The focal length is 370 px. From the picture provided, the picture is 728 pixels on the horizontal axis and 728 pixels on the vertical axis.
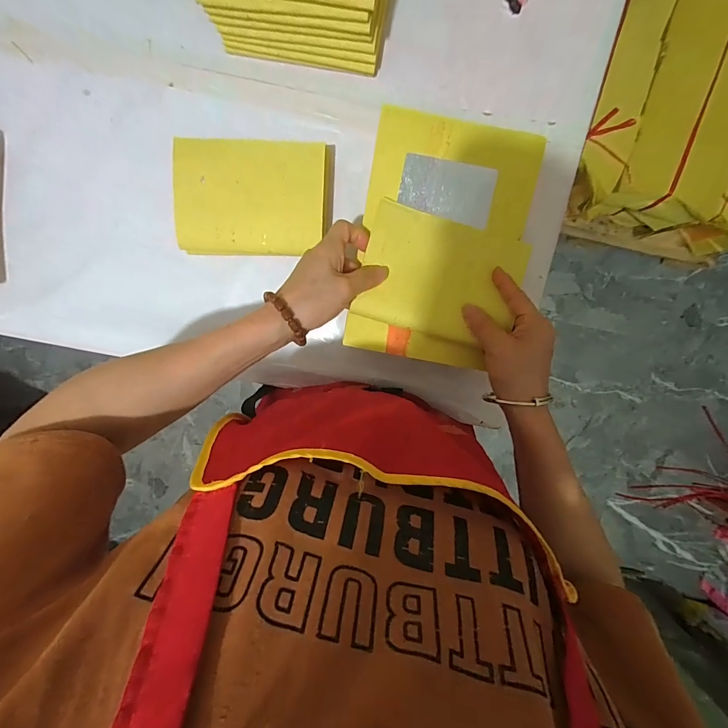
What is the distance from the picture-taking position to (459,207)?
1.171ft

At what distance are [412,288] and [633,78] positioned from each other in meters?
0.87

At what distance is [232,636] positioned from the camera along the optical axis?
140 millimetres

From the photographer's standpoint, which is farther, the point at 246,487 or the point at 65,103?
the point at 65,103

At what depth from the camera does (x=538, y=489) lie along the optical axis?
0.32 metres

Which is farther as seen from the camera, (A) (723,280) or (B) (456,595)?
(A) (723,280)

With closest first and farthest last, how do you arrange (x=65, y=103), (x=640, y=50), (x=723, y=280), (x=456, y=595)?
(x=456, y=595) → (x=65, y=103) → (x=640, y=50) → (x=723, y=280)

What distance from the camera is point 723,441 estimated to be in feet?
4.71

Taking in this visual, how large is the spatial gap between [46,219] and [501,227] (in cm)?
50.9

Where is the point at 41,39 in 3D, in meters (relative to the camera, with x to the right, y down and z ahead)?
(-0.340, -0.342, 0.390)

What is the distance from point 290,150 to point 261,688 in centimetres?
40.5

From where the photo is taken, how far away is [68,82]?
0.39m

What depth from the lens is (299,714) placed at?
0.13m

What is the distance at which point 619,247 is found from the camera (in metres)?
1.22

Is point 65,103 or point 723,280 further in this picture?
point 723,280

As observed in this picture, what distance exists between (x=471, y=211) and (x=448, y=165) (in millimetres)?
47

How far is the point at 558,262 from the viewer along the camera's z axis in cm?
130.5

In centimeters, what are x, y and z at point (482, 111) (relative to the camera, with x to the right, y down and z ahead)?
(12.6, -27.0, 39.5)

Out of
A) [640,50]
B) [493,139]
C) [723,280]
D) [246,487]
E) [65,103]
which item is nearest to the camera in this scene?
[246,487]

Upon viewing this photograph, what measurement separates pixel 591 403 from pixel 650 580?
82.9 centimetres

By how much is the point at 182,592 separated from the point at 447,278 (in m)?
0.31

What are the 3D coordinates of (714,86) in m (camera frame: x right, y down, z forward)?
(0.754, -0.597, 0.797)

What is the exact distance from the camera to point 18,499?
0.649 feet
